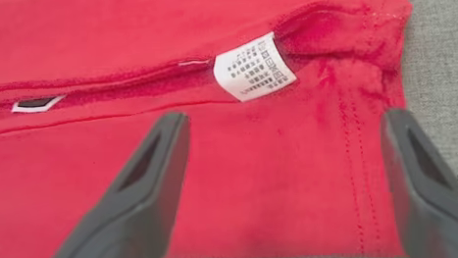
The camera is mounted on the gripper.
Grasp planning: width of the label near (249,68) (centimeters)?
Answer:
Around 2.5 centimeters across.
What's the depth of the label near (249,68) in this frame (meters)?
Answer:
The label near (249,68) sits about 0.178 meters away.
